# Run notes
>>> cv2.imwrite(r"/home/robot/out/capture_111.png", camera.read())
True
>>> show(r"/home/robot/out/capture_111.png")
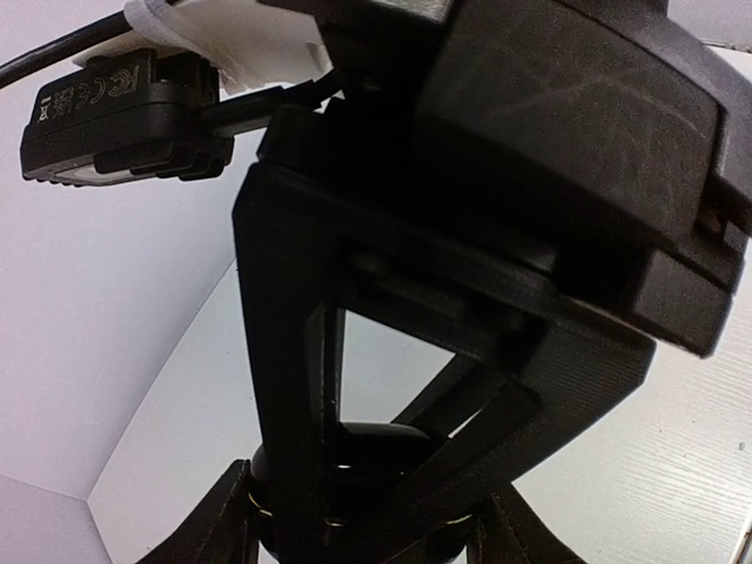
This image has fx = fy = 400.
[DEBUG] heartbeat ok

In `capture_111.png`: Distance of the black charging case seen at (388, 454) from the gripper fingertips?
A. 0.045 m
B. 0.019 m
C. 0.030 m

B. 0.019 m

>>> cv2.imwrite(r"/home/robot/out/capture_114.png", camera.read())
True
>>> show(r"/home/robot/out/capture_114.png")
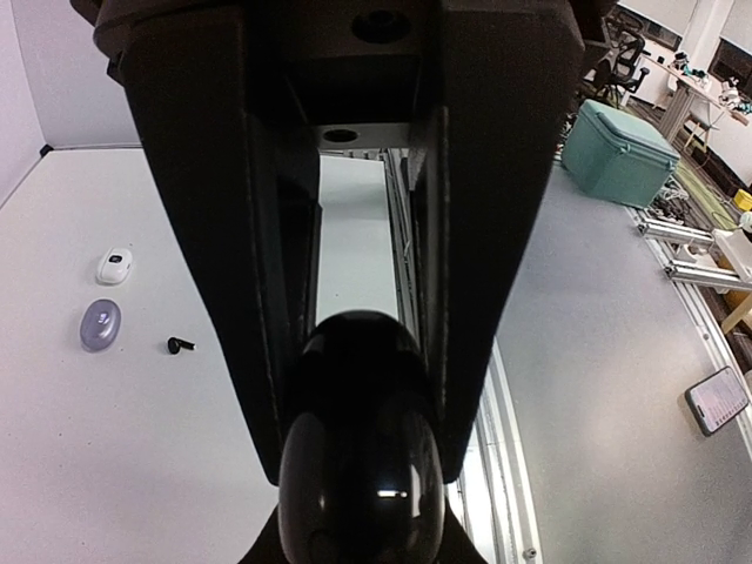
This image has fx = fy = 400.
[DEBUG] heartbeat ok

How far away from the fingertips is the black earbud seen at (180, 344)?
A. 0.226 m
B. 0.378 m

B. 0.378 m

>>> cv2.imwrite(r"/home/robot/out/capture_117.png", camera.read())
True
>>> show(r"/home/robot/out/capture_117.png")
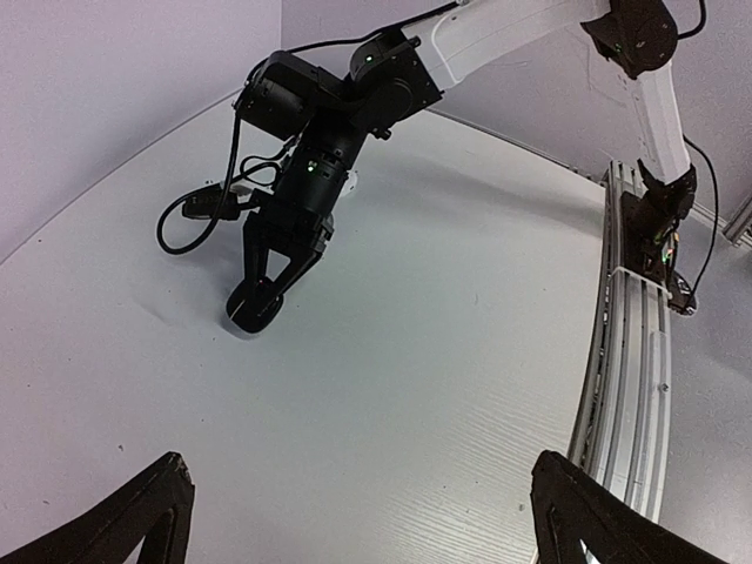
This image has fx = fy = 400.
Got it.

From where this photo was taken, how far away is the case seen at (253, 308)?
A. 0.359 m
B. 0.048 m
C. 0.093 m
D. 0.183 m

A. 0.359 m

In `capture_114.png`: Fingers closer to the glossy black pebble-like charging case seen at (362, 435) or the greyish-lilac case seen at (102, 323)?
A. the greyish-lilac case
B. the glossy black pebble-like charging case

B. the glossy black pebble-like charging case

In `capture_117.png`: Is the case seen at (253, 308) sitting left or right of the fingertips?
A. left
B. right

A. left

